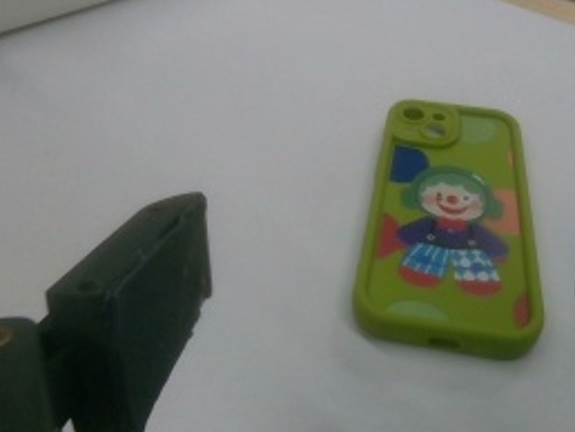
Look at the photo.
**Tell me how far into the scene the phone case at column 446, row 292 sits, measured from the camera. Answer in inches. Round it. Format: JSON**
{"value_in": 8}

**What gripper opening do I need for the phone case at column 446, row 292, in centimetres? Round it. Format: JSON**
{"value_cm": 7}

